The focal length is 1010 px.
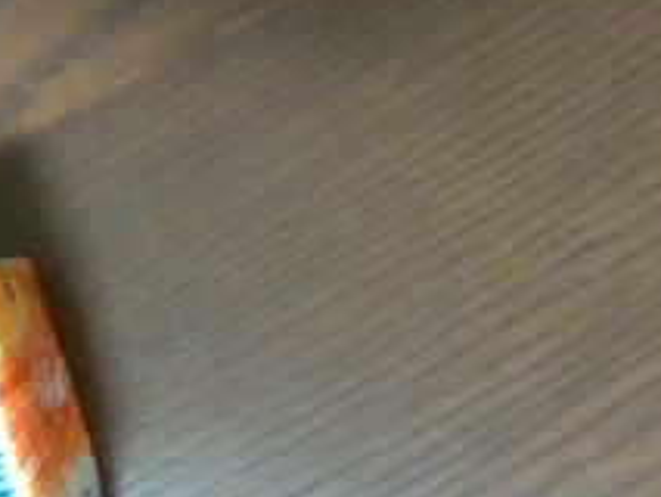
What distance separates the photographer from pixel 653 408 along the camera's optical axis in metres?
0.26

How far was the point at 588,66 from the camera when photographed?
0.26 meters

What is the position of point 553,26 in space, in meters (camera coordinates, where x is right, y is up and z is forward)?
(0.054, 0.055, 0.256)

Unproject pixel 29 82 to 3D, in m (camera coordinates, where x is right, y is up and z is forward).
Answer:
(-0.077, 0.043, 0.250)

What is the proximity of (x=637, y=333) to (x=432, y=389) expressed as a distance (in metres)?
0.05

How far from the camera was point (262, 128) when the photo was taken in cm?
25.3

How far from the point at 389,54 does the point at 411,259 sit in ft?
0.17

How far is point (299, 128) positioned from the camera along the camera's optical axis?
9.96 inches

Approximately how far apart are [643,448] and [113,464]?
13.0 centimetres

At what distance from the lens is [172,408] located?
0.25m

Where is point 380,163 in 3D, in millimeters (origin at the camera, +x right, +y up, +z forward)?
(12, 21, 254)

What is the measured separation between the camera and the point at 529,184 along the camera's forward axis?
0.26m

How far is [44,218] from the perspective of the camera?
250 mm

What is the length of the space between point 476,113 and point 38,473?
5.31 inches

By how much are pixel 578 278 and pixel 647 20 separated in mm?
65

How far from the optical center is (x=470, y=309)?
0.25 meters

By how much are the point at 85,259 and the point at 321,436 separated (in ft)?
0.24

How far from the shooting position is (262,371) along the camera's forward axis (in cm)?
25.2
